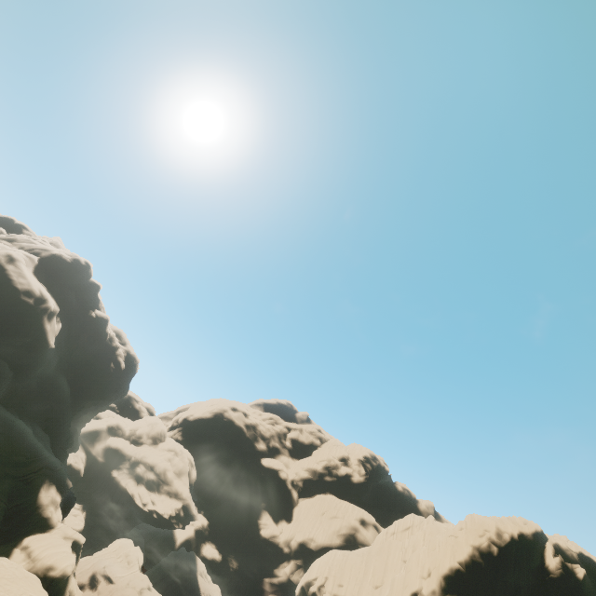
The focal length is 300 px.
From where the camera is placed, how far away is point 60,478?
38500mm

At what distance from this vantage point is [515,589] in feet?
116

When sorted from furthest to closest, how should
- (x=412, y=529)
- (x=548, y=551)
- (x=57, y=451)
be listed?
(x=412, y=529) > (x=57, y=451) > (x=548, y=551)

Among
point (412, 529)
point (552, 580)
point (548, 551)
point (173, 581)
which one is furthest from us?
point (173, 581)

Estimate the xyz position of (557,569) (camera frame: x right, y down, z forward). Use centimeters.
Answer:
(3022, 3163, 3472)

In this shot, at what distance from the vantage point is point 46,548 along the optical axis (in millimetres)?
30562

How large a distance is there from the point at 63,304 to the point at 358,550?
232 feet

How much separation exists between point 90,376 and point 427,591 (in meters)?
59.6

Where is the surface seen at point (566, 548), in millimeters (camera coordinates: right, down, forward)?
(33640, 31424, 37312)

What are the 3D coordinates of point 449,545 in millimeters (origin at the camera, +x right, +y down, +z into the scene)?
(19646, 32099, 38688)

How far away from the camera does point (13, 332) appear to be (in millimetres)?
35062

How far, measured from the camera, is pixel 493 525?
38750 millimetres

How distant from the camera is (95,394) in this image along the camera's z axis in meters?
53.6

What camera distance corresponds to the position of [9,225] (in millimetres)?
53656

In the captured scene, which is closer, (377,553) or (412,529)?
(377,553)

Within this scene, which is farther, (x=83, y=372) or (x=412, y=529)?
(x=412, y=529)

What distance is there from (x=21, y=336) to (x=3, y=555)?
22.2 m

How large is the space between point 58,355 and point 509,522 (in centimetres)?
6920

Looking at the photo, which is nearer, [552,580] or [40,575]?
[40,575]

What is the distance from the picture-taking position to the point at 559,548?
122 ft

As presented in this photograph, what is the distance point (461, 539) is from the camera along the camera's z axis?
39031 millimetres

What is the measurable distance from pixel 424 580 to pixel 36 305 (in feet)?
198

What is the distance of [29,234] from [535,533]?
92.6 meters
